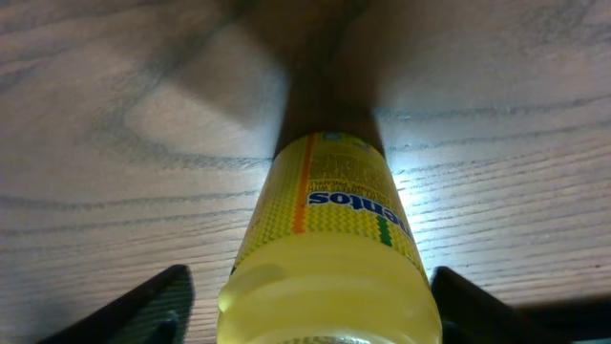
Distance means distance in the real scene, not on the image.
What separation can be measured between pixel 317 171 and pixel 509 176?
101 mm

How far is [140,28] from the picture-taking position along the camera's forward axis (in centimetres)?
12.2

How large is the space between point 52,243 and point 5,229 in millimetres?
27

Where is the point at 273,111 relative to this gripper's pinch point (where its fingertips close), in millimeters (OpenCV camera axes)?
(-14, -60, 40)

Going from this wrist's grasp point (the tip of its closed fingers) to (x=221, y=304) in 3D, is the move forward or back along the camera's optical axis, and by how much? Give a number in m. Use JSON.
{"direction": "back", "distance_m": 0.024}

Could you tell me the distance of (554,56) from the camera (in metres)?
0.117

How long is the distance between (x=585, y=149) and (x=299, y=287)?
0.479ft

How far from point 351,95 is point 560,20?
0.260 feet

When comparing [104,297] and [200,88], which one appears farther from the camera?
[104,297]

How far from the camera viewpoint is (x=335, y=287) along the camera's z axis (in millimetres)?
62

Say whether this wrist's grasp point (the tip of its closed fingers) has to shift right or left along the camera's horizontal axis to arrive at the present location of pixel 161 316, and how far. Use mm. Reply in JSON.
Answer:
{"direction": "left", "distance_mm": 36}

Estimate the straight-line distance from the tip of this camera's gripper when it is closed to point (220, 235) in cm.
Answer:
9.0

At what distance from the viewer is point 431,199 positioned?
5.96 inches

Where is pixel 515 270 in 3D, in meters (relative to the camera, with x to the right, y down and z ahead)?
(0.114, 0.054, 0.169)

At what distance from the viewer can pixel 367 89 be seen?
0.128m

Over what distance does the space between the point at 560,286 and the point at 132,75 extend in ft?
0.804

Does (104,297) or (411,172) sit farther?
(104,297)

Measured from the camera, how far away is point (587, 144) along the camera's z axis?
0.436 ft

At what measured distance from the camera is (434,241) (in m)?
0.164

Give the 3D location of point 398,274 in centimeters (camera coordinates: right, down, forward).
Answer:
(2.0, 2.2, 6.8)

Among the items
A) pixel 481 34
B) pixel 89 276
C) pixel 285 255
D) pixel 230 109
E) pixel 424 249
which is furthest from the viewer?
pixel 89 276

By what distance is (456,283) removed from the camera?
8.1 cm

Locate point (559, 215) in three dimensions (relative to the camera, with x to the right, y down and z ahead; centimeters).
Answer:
(12.4, 2.1, 15.1)

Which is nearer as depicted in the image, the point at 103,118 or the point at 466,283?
the point at 466,283

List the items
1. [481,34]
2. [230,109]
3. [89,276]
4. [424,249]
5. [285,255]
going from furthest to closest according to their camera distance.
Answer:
[89,276] → [424,249] → [230,109] → [481,34] → [285,255]

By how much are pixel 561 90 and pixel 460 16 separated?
5.3 cm

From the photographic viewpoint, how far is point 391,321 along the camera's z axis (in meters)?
0.062
